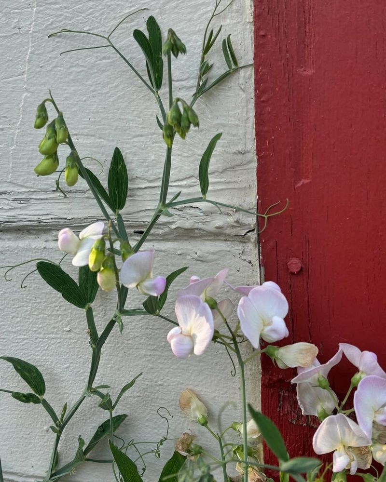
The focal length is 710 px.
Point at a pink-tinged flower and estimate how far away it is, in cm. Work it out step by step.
Position in the image: (191, 327)
Endpoints: (186, 357), (196, 296)
Size in the image = √((196 − 186)² + (357 − 296)²) = 62 px
True size ≈ 2.4 cm
Depth = focal length × true size / size in the image = 710 × 2.4 / 62 = 27.5 cm
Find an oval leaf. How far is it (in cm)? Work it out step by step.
Position in the image: (206, 164)
Endpoints: (202, 195), (216, 134)
Size in the image = √((216 − 202)² + (195 − 134)²) = 63 px
True size ≈ 2.6 cm
Depth = focal length × true size / size in the image = 710 × 2.6 / 63 = 29.3 cm
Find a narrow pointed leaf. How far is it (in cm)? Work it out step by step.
Position in the image: (156, 50)
Endpoints: (151, 15), (158, 89)
Size in the image = √((158 − 151)² + (89 − 15)²) = 74 px
True size ≈ 3.2 cm
Depth = focal length × true size / size in the image = 710 × 3.2 / 74 = 30.7 cm
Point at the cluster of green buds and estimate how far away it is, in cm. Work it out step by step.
Position in the image: (52, 146)
Endpoints: (42, 102), (67, 185)
Size in the image = √((67 − 42)² + (185 − 102)²) = 87 px
True size ≈ 3.4 cm
Depth = focal length × true size / size in the image = 710 × 3.4 / 87 = 27.7 cm
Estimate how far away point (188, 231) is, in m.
0.326
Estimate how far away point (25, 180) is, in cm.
34.7
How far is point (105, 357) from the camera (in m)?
0.342
